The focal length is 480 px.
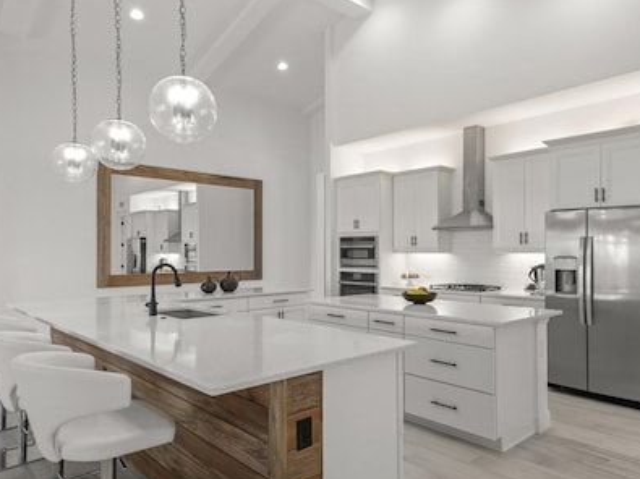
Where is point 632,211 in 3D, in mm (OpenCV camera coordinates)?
(2499, -225, 3792)

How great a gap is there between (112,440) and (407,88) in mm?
4863

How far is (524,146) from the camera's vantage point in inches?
210

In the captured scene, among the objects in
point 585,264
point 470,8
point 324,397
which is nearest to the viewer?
point 324,397

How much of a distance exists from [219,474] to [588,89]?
4321mm

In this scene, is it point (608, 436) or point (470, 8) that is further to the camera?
point (470, 8)

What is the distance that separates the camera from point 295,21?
19.8ft

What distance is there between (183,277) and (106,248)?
1153mm

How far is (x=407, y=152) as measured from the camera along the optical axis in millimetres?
6512

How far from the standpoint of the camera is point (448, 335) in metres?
3.16

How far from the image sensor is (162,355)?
1.89 meters

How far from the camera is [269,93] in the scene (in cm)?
756

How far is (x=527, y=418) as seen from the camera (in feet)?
10.4

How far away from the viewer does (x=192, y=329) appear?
2.53 metres

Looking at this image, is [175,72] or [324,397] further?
[175,72]

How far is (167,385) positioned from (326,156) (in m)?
4.52

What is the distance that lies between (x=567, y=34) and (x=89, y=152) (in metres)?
4.20

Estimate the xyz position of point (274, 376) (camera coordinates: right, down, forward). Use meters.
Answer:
(-0.15, 0.47, 1.62)

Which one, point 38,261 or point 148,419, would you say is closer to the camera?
point 148,419

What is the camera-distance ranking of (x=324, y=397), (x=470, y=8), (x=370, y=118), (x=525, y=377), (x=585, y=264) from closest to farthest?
(x=324, y=397), (x=525, y=377), (x=585, y=264), (x=470, y=8), (x=370, y=118)

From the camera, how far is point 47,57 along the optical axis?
5.69 metres

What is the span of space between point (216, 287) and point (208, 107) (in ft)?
8.64

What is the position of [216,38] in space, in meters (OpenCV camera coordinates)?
(-1.31, -2.54, 6.11)
